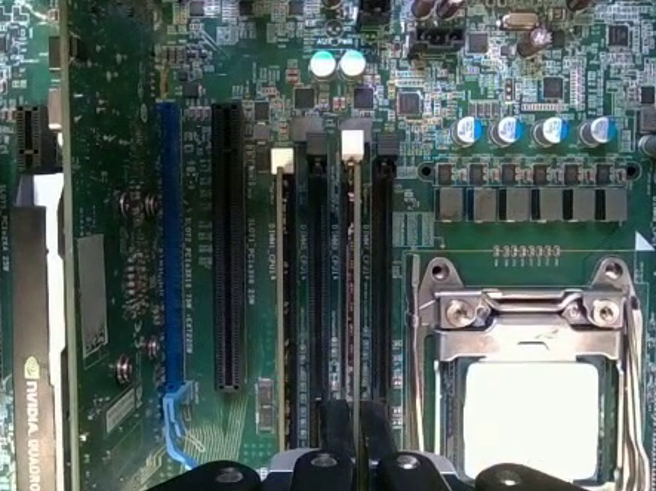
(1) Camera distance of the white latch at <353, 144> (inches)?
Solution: approx. 6.6 in
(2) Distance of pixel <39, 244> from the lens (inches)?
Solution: approx. 4.6 in
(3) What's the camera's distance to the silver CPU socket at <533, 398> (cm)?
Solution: approx. 18.6 cm
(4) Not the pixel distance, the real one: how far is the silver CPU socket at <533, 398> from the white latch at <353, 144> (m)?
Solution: approx. 0.098 m
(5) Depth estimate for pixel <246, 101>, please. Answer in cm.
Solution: approx. 18.6 cm
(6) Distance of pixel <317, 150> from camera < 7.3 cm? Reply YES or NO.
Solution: NO
